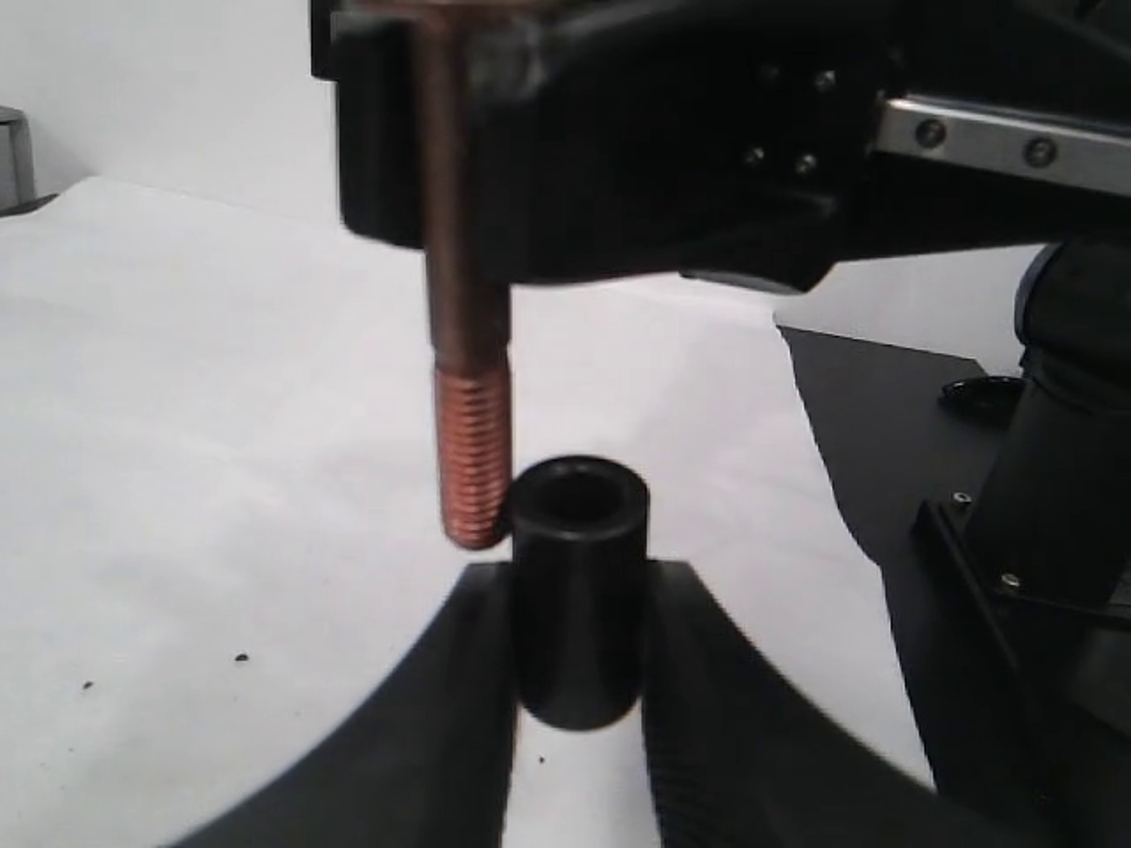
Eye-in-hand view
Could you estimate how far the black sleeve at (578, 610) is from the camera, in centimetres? 10.6 cm
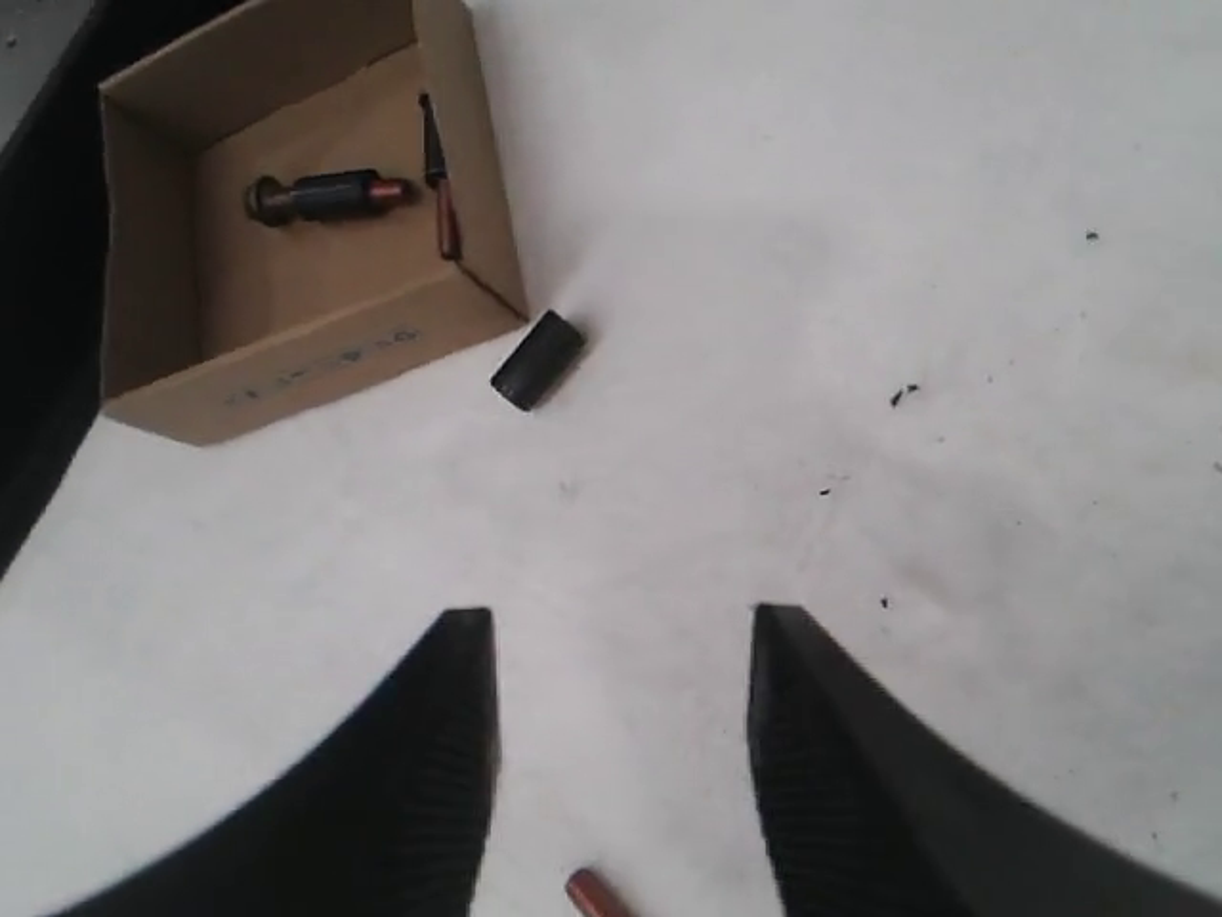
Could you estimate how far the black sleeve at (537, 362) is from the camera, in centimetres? 31.2 cm
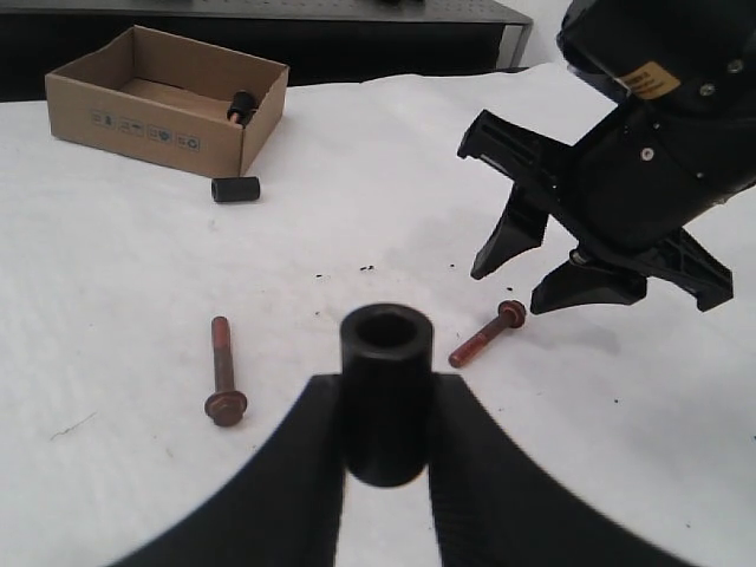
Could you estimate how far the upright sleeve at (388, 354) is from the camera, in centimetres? 10.2 cm
